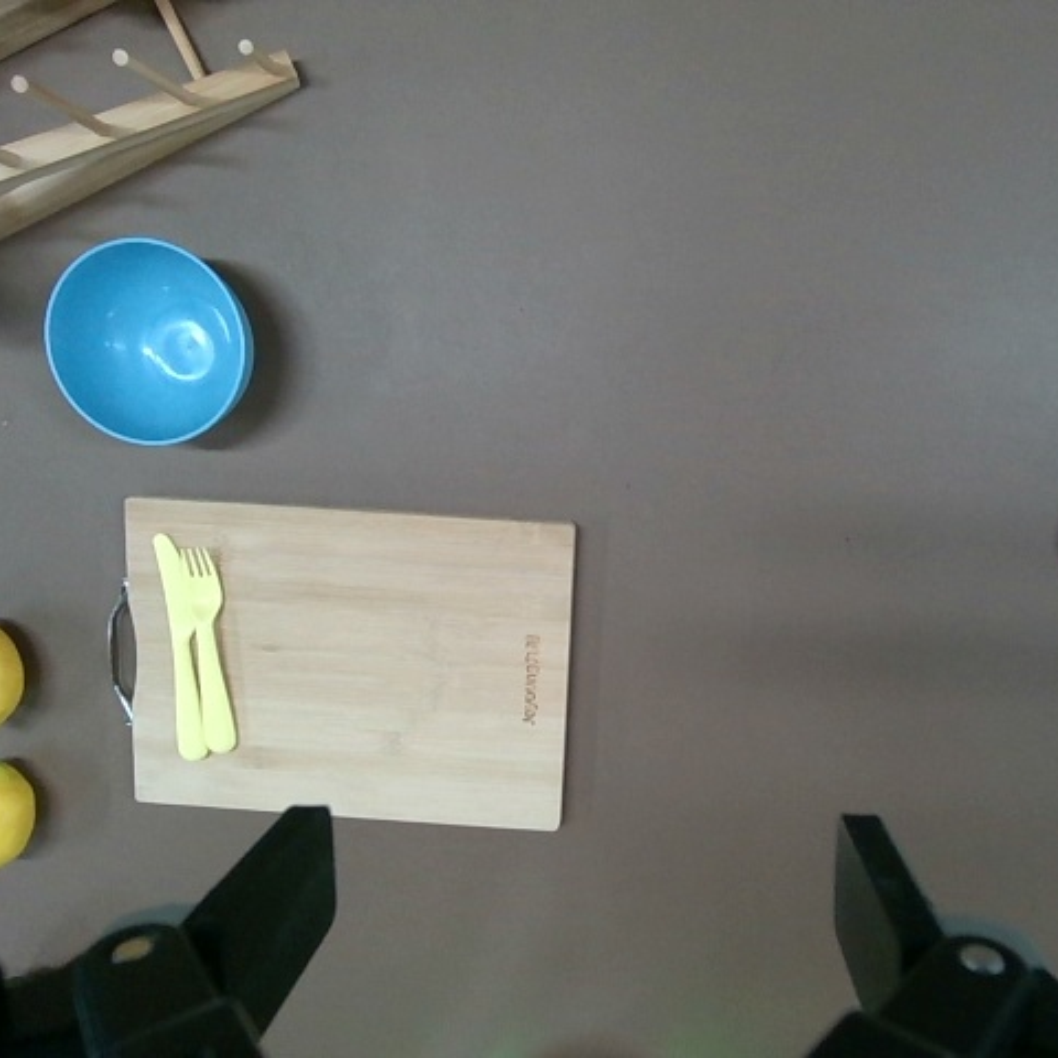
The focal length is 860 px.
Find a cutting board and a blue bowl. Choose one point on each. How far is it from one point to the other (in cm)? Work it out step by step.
Cutting board: at (395, 644), depth ≈ 63.5 cm
Blue bowl: at (150, 351), depth ≈ 59.9 cm
Difference across the image ≈ 26.7 cm
Depth difference = 63.5 − 59.9 = 3.6 cm
Straight-line distance = √(difference across the image² + depth difference²) = √(26.7² + 3.6²) = 26.9 cm
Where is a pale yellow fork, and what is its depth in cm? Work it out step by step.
Pixel: (219, 721)
Edge pixels: (198, 548), (224, 752)
Apparent size = √((224 − 198)² + (752 − 548)²) = 206 px
True size ≈ 15.6 cm
Depth = focal length × true size ÷ apparent size = 860 × 15.6 ÷ 206 = 65.1 cm
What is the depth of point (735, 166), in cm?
59.5
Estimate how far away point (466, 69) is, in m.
0.586
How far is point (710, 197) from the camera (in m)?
0.599
